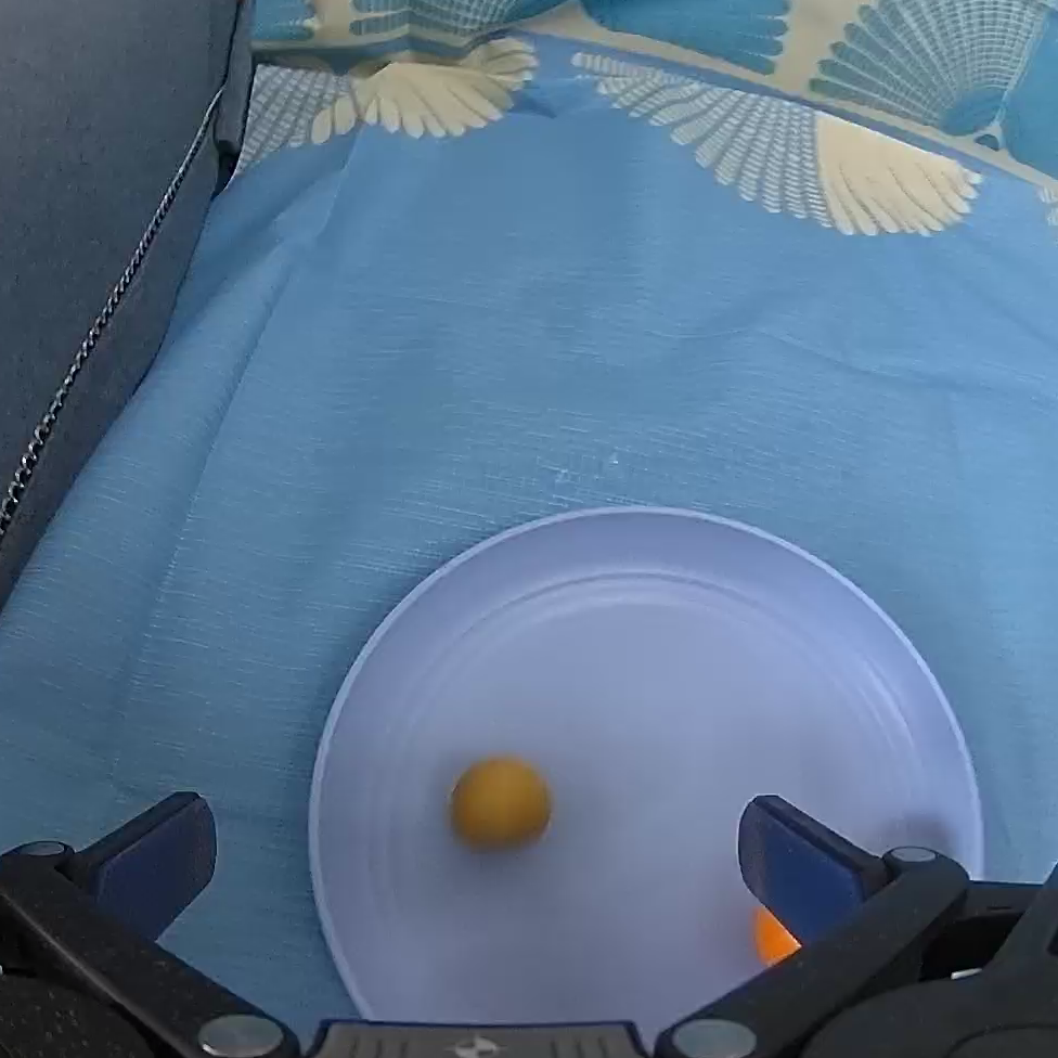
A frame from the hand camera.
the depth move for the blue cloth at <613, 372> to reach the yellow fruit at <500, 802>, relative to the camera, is closer
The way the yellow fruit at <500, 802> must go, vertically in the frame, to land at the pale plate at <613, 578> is up.
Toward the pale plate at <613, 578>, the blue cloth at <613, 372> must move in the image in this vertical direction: down.
